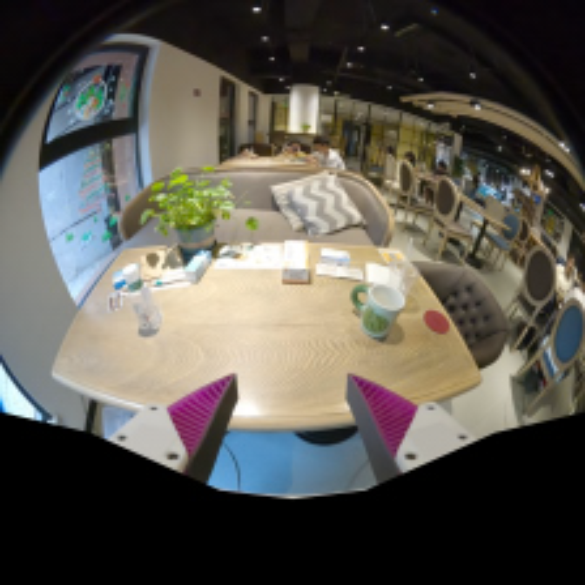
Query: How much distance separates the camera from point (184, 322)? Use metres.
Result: About 0.50 meters from the camera.
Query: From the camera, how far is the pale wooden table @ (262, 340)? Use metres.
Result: Approximately 0.48 meters.
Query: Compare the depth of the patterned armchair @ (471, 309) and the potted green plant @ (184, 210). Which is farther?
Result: Probably the patterned armchair.
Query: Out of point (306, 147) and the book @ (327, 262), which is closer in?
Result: I'd say the book @ (327, 262).
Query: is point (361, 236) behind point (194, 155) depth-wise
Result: no
